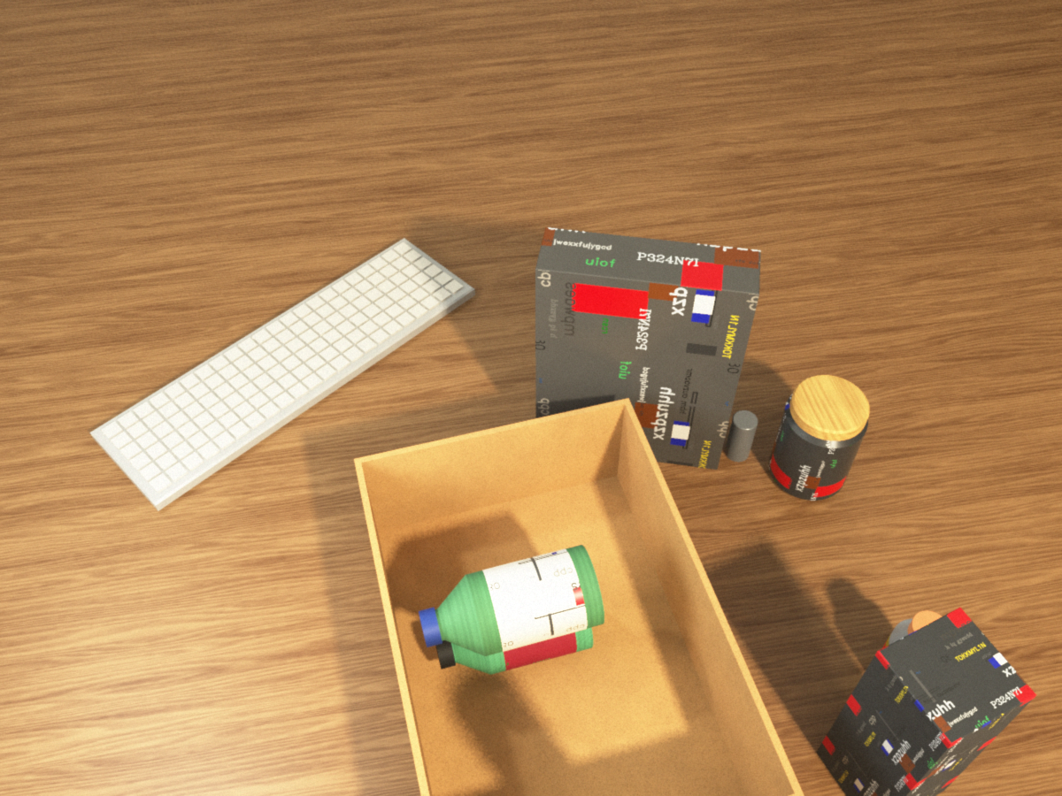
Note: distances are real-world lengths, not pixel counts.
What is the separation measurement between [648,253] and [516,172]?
0.526 metres

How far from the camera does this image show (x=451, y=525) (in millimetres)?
973

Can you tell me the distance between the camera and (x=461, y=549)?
3.134 ft

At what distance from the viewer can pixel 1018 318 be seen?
1.152 m

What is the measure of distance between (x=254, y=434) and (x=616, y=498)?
0.384 m

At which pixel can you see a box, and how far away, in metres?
(923, 711), 0.653 metres

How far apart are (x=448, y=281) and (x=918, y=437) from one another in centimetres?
55.7

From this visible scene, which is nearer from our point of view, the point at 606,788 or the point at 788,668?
the point at 606,788

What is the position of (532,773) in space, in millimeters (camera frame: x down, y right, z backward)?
(313, 1, -818)

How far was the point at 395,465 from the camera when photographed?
2.938 feet

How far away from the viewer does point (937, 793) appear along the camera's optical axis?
0.803m

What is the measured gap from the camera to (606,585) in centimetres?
92.9

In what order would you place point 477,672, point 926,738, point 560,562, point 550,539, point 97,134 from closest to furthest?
1. point 926,738
2. point 560,562
3. point 477,672
4. point 550,539
5. point 97,134

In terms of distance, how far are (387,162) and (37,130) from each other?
512 millimetres

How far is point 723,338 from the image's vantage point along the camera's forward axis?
86.8 centimetres

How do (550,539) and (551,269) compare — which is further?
(550,539)

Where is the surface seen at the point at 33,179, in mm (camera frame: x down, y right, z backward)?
(-297, -674, -1331)

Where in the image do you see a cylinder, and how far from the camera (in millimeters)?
(741,435), 989 millimeters

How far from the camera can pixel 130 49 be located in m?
1.536
